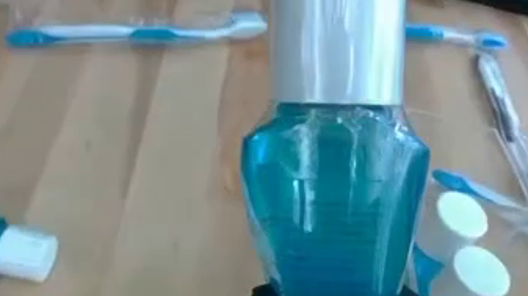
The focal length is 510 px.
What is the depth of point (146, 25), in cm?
37.6
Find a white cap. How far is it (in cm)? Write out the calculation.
Location: (339, 39)
Endpoints: (271, 37), (403, 37)
Apparent size = 403 − 271 = 132 px
Real size ≈ 2.1 cm
Distance from the camera = focal length × real size / apparent size = 510 × 2.1 / 132 = 8.1 cm
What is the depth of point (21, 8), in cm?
35.4
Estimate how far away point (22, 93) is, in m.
0.308
